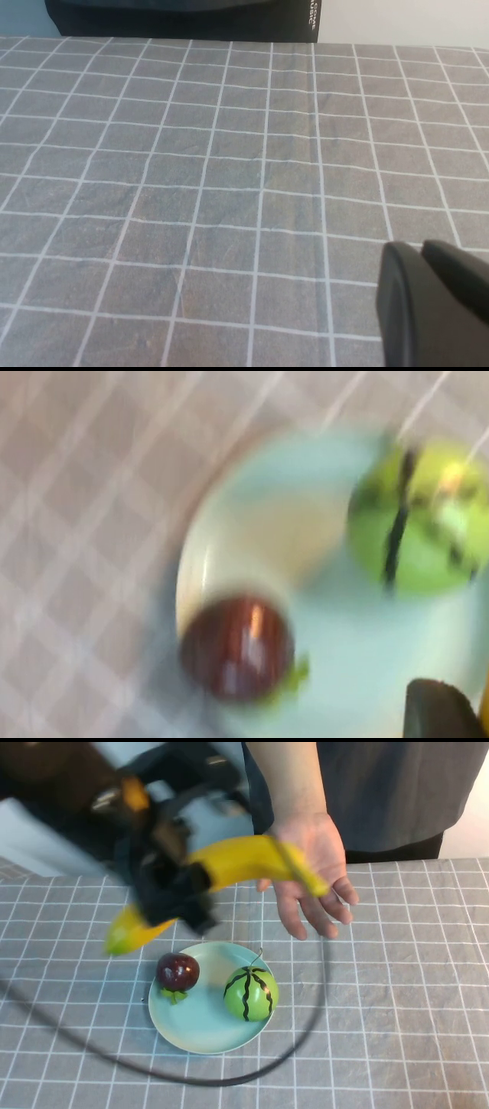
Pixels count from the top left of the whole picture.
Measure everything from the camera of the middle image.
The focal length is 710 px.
[request] How distant is the surface at <165, 493> from the surface at <452, 422>? I need it in m. Return JSON.
[reply] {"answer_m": 0.185}
[request] How much distance separates the camera from the surface at <211, 488>? I need it in m. Return JSON.
[reply] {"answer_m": 0.466}
[request] Of the surface at <173, 584> and the surface at <450, 474>, which has the smaller depth? Return JSON.
[reply] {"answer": "surface at <450, 474>"}
[request] What is the depth value of the surface at <452, 422>? I need it in m. Return JSON.
[reply] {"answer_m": 0.420}
[request] what depth is the surface at <359, 382> at
I need it in m. Return JSON.
[reply] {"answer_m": 0.439}
[request] What's the camera's distance to the surface at <91, 732>? I need it in m. Return JSON.
[reply] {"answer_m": 0.478}
[request] What distance separates the surface at <165, 493> from the camera? I need it in m. Return JSON.
[reply] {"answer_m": 0.472}
